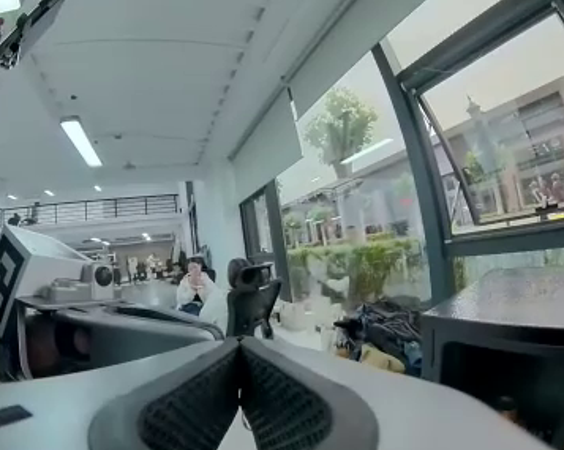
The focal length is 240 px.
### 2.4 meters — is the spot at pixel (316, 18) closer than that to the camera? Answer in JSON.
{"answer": true}

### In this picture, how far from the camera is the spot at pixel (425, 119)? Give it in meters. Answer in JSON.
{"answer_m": 1.08}

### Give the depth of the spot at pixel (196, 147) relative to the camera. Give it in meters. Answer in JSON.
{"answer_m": 3.37}

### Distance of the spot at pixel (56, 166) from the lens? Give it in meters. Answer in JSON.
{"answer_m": 2.43}

